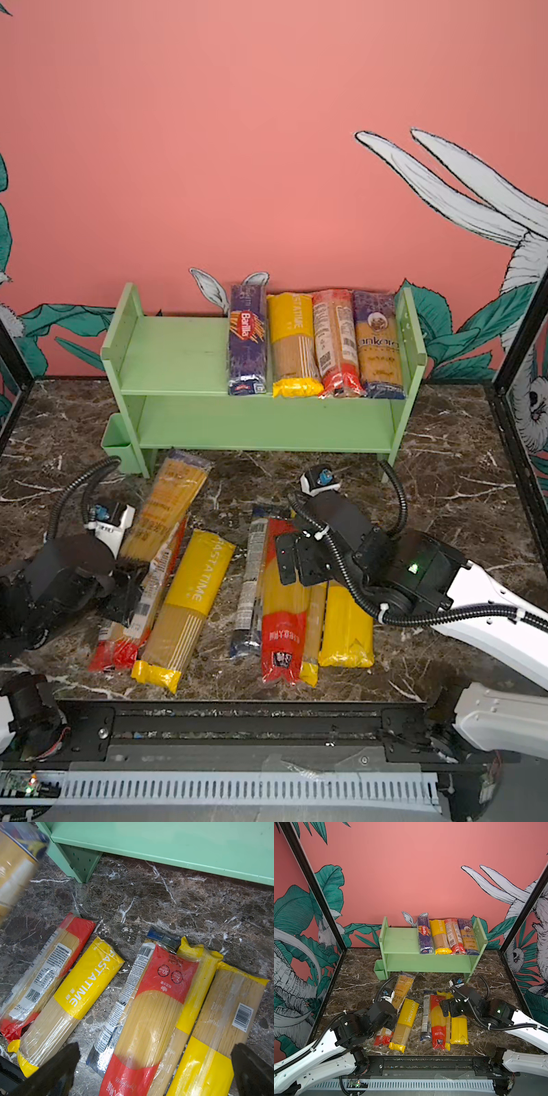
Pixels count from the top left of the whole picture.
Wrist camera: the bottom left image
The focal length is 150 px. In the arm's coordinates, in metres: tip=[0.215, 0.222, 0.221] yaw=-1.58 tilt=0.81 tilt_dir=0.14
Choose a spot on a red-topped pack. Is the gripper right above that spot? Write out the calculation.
Red-topped pack: at (155, 1011)
Spot straight below the gripper: (168, 1032)
Error right in the picture ~ -0.019 m
Error up in the picture ~ 0.029 m
Picture right, in the arm's axes = (cos(yaw), sin(yaw)) = (cos(-1.58), sin(-1.58)) = (-0.009, -1.000)
Picture up, in the arm's axes = (-sin(yaw), cos(yaw)) = (1.000, -0.009)
Move = error right * picture right + error up * picture up = -0.019 * (-0.009, -1.000) + 0.029 * (1.000, -0.009) = (0.029, 0.019) m
Goal = tip + move = (0.215, 0.222) + (0.029, 0.019) = (0.244, 0.241) m
Distance to move = sqrt(0.029**2 + 0.019**2) = 0.035 m
Lined up (within 0.02 m)? 0.035 >= 0.02, so no
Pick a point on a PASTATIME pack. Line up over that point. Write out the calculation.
PASTATIME pack: at (84, 988)
Spot straight below the gripper: (168, 1032)
Error right in the picture ~ -0.167 m
Error up in the picture ~ 0.074 m
Picture right, in the arm's axes = (cos(yaw), sin(yaw)) = (cos(-1.58), sin(-1.58)) = (-0.009, -1.000)
Picture up, in the arm's axes = (-sin(yaw), cos(yaw)) = (1.000, -0.009)
Move = error right * picture right + error up * picture up = -0.167 * (-0.009, -1.000) + 0.074 * (1.000, -0.009) = (0.076, 0.166) m
Goal = tip + move = (0.215, 0.222) + (0.076, 0.166) = (0.291, 0.388) m
Distance to move = sqrt(0.076**2 + 0.166**2) = 0.183 m
Lined up before moving (within 0.02 m)? 0.183 >= 0.02, so no
